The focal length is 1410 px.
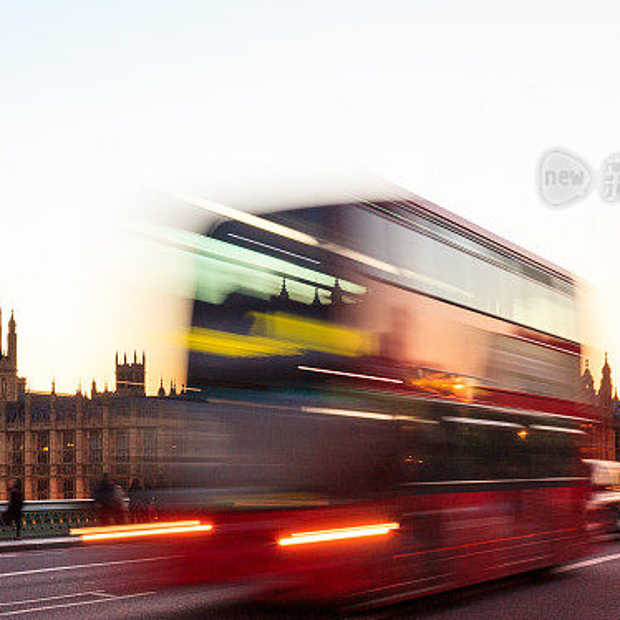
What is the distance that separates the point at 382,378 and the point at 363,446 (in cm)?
71

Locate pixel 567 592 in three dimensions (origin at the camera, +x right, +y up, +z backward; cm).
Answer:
(338, -370, -1924)

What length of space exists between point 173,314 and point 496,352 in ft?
15.1

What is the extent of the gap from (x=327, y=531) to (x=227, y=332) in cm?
224

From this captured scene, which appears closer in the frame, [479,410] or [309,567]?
[309,567]

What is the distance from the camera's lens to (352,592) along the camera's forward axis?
14.8 m

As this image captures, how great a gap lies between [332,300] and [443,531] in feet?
11.3

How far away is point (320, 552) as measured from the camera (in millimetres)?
14393

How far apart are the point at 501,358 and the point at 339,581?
453 cm

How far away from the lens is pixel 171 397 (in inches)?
599

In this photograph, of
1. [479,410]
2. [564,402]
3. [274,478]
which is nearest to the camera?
[274,478]

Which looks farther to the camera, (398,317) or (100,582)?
(100,582)

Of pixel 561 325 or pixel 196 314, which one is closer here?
pixel 196 314

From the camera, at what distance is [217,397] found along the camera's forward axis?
14674 mm

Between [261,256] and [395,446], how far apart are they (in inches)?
95.1

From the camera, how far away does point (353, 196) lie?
14943mm

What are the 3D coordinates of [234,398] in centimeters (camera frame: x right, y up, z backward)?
(-77, -90, -1454)

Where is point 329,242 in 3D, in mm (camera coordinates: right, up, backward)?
(195, 686, -14523)

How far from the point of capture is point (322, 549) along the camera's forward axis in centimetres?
1439

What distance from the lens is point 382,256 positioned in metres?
15.0

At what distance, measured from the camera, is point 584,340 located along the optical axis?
888 inches

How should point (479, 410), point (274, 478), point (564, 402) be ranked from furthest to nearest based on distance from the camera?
point (564, 402)
point (479, 410)
point (274, 478)

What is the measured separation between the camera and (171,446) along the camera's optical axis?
1507cm
